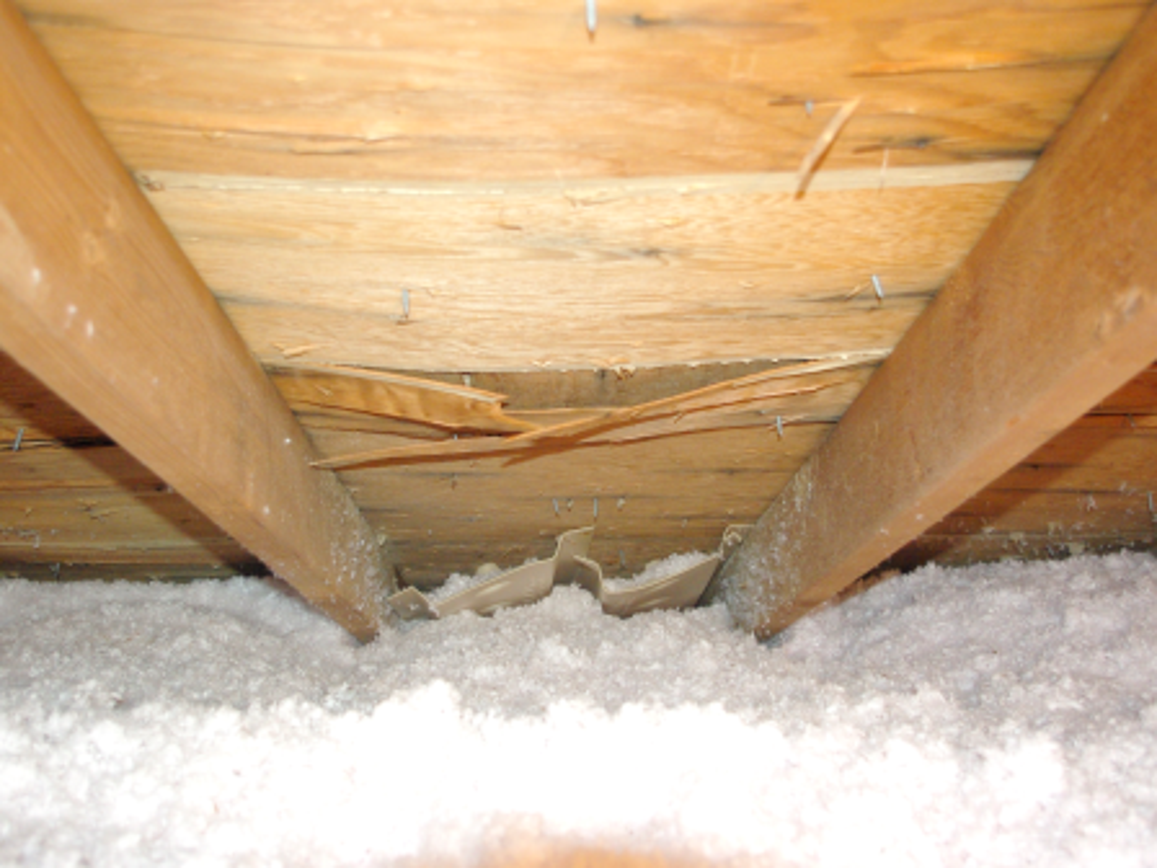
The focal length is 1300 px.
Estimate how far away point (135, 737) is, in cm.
84.3
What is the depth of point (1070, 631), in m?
0.99
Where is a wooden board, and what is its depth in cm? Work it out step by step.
Location: (577, 264)
Opposite edges: (205, 272), (972, 241)
Size in pixels = √((972 − 205)² + (272 − 241)²) = 768 px
Actual size ≈ 42.9 cm
Depth = focal length × actual size / size in pixels = 1300 × 42.9 / 768 = 72.6 cm
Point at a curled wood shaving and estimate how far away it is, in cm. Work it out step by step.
Location: (603, 422)
Opposite edges: (313, 463), (861, 360)
Size in pixels = √((861 − 313)² + (463 − 360)²) = 558 px
Actual size ≈ 36.3 cm
Depth = focal length × actual size / size in pixels = 1300 × 36.3 / 558 = 84.6 cm
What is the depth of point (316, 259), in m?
0.71
